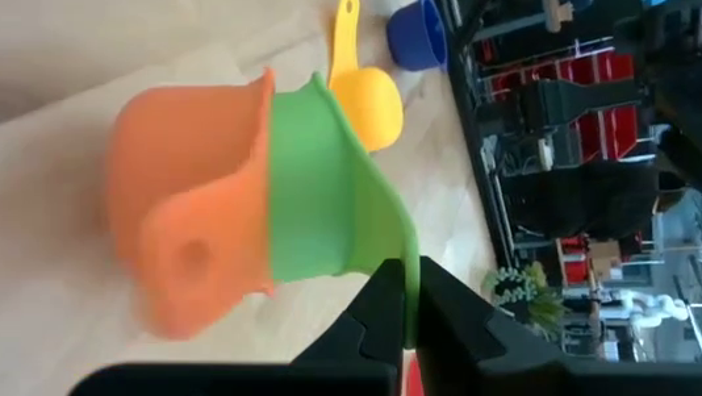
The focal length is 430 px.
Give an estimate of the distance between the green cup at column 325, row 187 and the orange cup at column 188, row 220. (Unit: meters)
~0.040 m.
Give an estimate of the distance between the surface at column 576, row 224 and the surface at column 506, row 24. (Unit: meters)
~1.432 m.
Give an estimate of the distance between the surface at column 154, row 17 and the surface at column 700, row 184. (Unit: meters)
~0.371 m.
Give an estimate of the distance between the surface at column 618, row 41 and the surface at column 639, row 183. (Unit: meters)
~2.726 m.
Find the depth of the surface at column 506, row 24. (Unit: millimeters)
~2474 mm.
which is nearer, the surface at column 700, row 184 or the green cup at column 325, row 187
The green cup at column 325, row 187.
